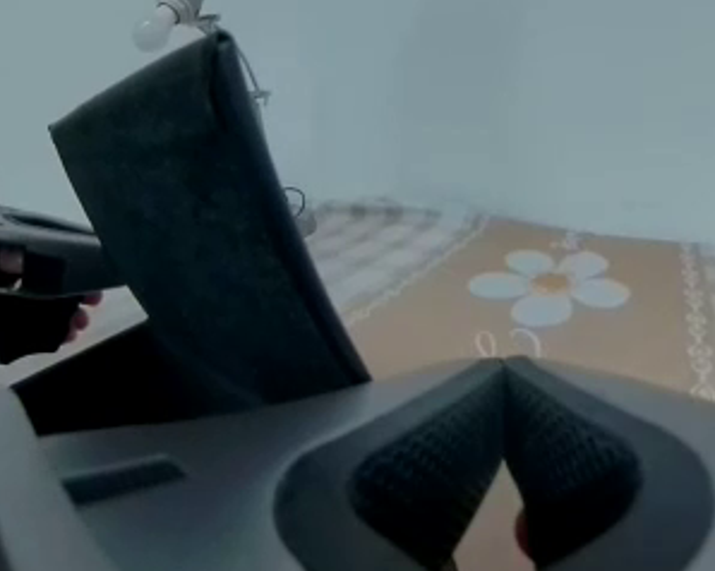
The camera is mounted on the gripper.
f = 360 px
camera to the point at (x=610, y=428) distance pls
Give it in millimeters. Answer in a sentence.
The point at (x=610, y=428) is at a depth of 64 mm.

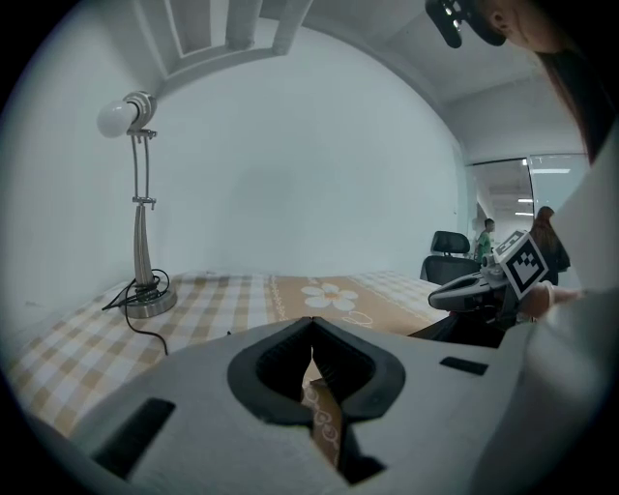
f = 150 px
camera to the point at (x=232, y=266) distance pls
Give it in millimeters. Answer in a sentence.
The point at (x=232, y=266) is at a depth of 475 mm.

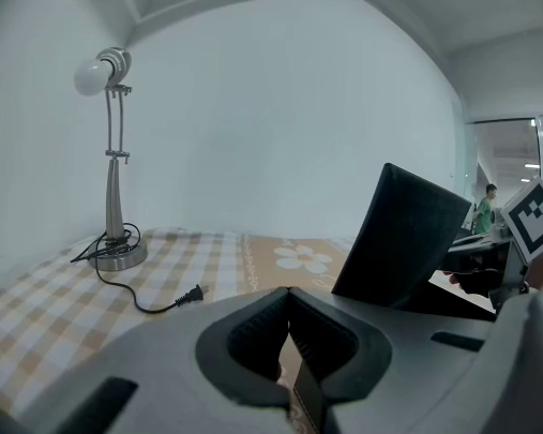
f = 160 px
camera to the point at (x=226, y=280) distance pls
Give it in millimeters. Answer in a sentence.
The point at (x=226, y=280) is at a depth of 323 mm.

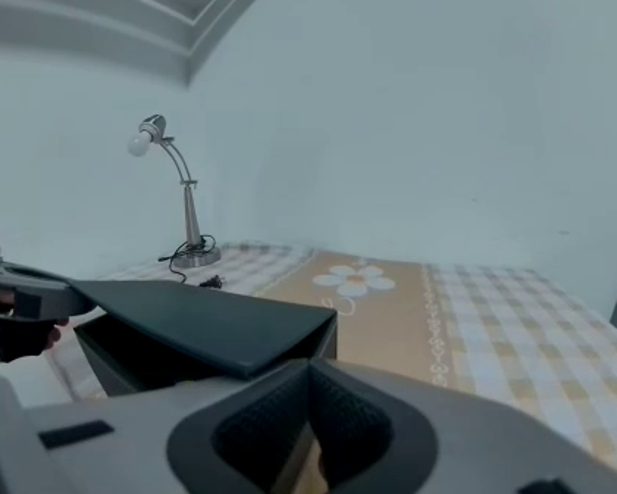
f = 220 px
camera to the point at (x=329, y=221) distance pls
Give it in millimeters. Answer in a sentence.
The point at (x=329, y=221) is at a depth of 661 mm.

